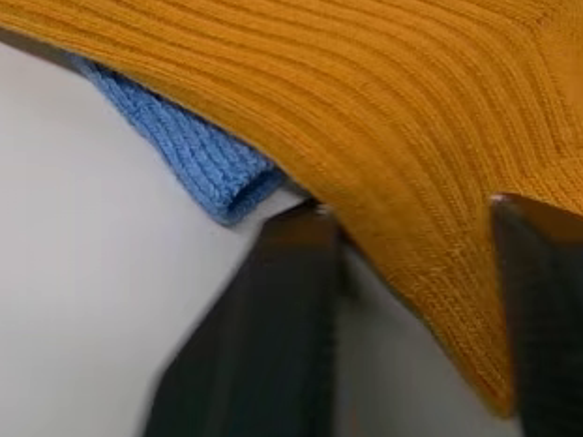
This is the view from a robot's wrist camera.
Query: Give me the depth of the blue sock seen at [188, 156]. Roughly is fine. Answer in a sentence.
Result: From the lens, the blue sock seen at [188, 156] is about 10 centimetres away.
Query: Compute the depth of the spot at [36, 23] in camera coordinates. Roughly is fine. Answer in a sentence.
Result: The distance between the lens and the spot at [36, 23] is 11 centimetres.
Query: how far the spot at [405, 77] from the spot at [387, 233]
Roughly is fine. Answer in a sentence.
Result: The segment joining the spot at [405, 77] and the spot at [387, 233] has a length of 2 centimetres.
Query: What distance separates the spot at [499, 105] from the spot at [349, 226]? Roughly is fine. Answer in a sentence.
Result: distance from the spot at [499, 105] to the spot at [349, 226] is roughly 3 centimetres
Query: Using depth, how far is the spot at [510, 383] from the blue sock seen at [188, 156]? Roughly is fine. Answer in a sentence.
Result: Measured in 3D, the distance from the spot at [510, 383] to the blue sock seen at [188, 156] is 5 centimetres.
